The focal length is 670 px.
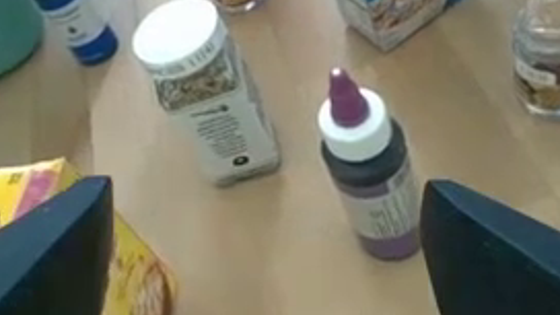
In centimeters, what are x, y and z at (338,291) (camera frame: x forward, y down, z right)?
(33.9, 6.4, 2.7)

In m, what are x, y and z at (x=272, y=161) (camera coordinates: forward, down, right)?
(0.383, 0.002, -0.005)

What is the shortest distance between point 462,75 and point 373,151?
0.143m

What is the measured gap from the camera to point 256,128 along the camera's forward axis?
0.357 metres

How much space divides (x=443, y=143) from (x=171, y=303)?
0.168 m

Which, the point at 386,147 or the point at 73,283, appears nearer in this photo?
the point at 73,283

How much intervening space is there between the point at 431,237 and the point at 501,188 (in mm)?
255

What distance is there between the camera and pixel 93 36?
1.564 ft

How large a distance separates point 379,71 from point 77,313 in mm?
344

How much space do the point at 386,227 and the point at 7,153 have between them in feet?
0.956

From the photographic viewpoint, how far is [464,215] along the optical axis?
9.5 cm

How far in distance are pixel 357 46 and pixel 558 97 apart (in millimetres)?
129

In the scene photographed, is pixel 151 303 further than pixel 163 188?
No

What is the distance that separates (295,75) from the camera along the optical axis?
430 millimetres

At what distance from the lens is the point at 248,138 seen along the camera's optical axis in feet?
1.187

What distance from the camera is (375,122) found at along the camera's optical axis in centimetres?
27.0

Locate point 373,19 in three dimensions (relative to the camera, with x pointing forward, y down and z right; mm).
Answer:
(393, -81, 54)

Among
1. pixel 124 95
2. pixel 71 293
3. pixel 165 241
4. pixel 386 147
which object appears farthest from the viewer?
pixel 124 95

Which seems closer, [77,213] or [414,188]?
[77,213]

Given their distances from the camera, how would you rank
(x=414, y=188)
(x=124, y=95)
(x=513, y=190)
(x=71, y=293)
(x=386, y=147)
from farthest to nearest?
(x=124, y=95) → (x=513, y=190) → (x=414, y=188) → (x=386, y=147) → (x=71, y=293)

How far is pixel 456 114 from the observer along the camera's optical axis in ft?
1.243

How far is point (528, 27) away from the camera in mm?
327

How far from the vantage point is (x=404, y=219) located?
0.314m
